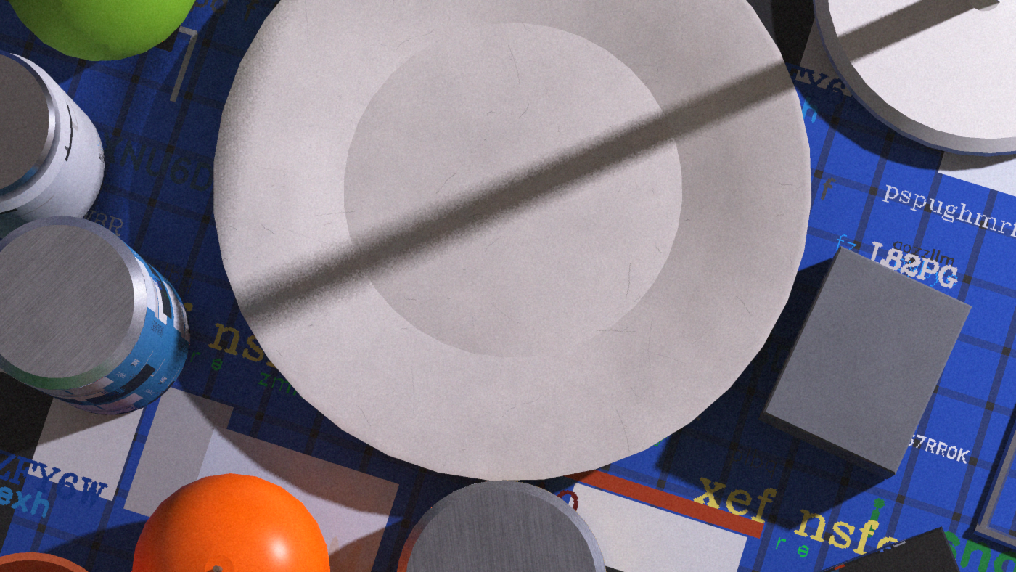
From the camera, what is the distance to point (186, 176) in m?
1.166

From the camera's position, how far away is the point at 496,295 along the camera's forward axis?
1.151 m

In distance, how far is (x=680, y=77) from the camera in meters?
1.156

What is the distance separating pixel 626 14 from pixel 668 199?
8.0 cm

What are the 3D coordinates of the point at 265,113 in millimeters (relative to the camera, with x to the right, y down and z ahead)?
(-101, -72, 1150)

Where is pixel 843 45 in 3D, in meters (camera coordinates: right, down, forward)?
(0.139, -0.100, 1.146)

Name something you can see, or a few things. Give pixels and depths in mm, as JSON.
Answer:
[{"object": "can", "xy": [88, 317], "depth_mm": 1035}, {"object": "box", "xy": [865, 363], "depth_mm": 1113}]

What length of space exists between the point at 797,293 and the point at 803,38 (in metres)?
0.108

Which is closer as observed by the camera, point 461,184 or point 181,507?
point 181,507

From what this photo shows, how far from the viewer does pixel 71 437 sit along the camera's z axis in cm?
115.3

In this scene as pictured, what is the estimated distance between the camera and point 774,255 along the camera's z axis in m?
1.134

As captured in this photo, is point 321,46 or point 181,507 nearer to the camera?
point 181,507

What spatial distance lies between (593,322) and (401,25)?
149 millimetres

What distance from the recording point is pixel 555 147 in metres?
1.158

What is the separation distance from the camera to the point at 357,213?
115.7 cm

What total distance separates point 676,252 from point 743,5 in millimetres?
106

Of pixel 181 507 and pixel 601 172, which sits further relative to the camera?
pixel 601 172

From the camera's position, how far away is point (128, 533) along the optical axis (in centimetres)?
114.7
